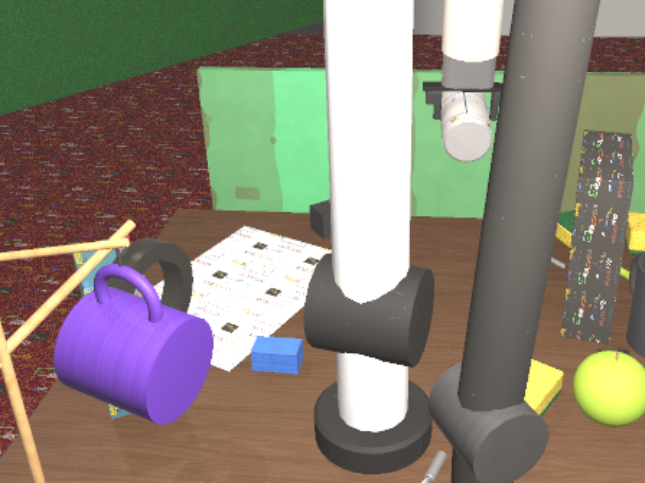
I want to know how far the block located at [277, 355] is from the camera. Use centimeters.
89.7
Looking at this photo, what's the depth of the spot at pixel [536, 170], in centimeters?
48.2
Work out how far the spot at pixel [463, 457] is from the camera's viewpoint. Use centimeters.
58.4
Estimate the camera's range to the spot at pixel [371, 365]. Use centimeters.
72.7
